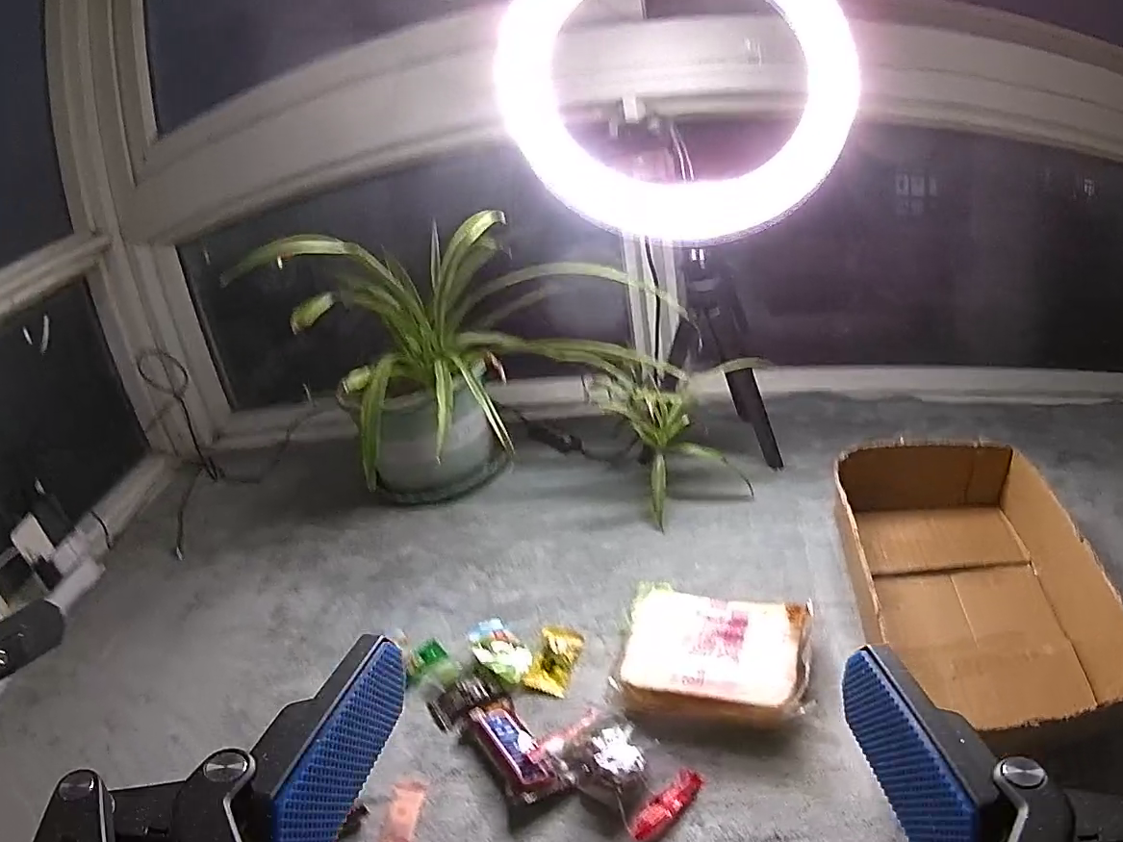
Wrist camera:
Question: If the camera rolled a half turn around its lens axis, which side of the image would the cardboard box seen at <977, 575> be on, right or left?
Answer: left

Question: With pixel columns counted from the left edge, is the centre column minus the cardboard box seen at <977, 575>'s column negative or positive?
Answer: negative

Question: To find the potted plant seen at <421, 406> in the image after spotting the smaller plant seen at <655, 411>, should I look left or right?
Answer: left

